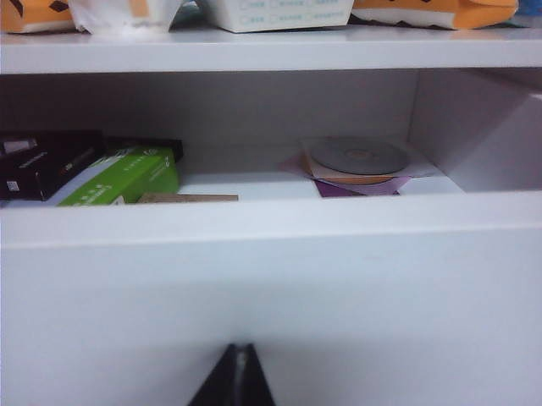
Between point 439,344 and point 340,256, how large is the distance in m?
0.045

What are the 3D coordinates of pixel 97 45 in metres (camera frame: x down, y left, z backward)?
(-0.102, 0.115, -0.247)

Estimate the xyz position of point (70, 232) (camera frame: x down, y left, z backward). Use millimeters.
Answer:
(6, 44, -82)

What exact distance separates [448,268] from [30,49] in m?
0.275

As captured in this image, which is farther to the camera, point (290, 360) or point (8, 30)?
point (8, 30)

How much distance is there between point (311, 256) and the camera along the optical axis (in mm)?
87

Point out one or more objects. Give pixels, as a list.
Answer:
- gold band (359, 157)
- green box (127, 178)
- black box (42, 161)

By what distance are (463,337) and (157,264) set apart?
0.085 m

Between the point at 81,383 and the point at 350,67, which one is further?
the point at 350,67

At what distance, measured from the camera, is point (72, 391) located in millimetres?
98

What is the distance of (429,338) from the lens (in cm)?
10.6

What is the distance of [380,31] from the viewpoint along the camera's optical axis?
337 millimetres

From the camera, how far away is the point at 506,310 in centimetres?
10.4

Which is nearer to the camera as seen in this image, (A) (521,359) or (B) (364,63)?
(A) (521,359)

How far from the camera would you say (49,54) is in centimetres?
24.7

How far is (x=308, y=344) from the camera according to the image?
101 mm

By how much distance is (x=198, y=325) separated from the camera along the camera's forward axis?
9.3cm
